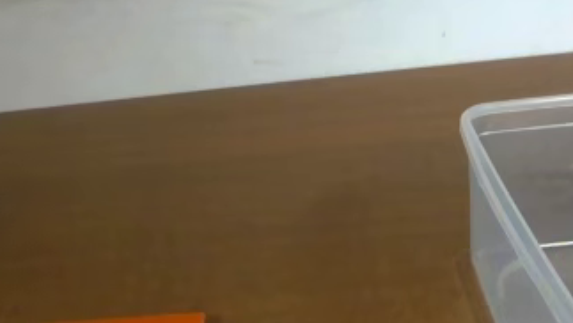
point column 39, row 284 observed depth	38.0 centimetres
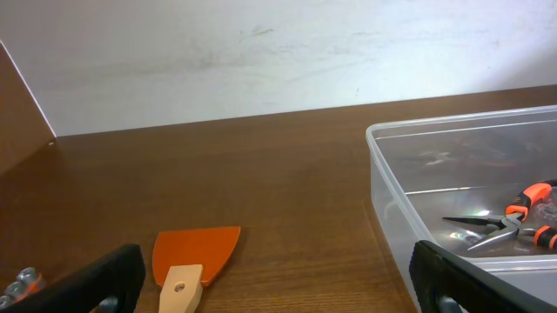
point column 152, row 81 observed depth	58.5 centimetres
